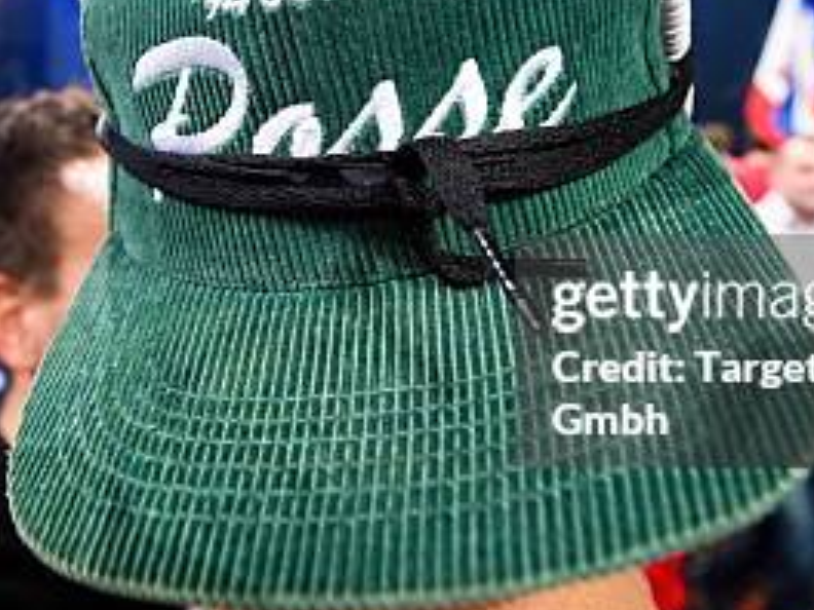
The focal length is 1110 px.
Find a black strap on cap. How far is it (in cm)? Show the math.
Pixel: (414, 177)
Edge pixels: (137, 177), (679, 109)
Span in the image = √((679 - 137)² + (177 - 109)²) = 546 px
Real span ≈ 12.4 cm
Depth = focal length · real span / span in the image = 1110 · 12.4 / 546 = 25.2 cm
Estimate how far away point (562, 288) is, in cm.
25.1
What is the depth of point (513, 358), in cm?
24.3
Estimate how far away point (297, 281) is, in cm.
26.1
